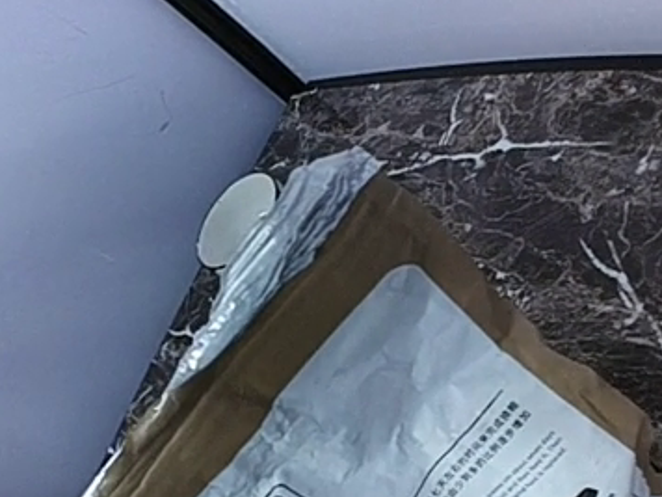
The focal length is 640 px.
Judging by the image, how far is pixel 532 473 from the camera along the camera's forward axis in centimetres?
18.9

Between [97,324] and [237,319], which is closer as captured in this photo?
[237,319]

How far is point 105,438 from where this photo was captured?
0.744 metres

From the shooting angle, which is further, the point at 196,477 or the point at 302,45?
the point at 302,45

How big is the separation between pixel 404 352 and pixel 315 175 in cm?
6.2

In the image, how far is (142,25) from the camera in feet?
2.395

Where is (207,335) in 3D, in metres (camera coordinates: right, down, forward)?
(-0.029, 0.020, 0.147)

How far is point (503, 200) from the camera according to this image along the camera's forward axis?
517 millimetres

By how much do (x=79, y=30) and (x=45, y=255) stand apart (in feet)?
0.876

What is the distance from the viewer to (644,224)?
420 millimetres

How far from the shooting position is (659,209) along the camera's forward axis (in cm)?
41.8

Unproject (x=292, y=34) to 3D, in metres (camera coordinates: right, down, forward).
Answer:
(-0.044, -0.266, 0.764)

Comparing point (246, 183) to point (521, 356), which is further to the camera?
point (246, 183)

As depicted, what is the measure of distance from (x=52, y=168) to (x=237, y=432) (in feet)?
1.993

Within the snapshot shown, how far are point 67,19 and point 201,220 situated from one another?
307 millimetres

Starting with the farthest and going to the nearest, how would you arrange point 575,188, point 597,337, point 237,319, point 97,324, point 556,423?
point 97,324 > point 575,188 > point 597,337 > point 556,423 > point 237,319

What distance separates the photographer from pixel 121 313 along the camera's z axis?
748mm

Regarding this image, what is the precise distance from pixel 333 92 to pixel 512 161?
303 mm

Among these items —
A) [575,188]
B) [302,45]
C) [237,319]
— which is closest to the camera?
[237,319]

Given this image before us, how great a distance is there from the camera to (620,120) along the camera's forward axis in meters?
0.477

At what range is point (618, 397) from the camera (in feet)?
0.610

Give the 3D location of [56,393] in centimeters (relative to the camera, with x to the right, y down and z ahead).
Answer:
(-32.6, 17.0, 69.5)

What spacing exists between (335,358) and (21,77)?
62.3cm
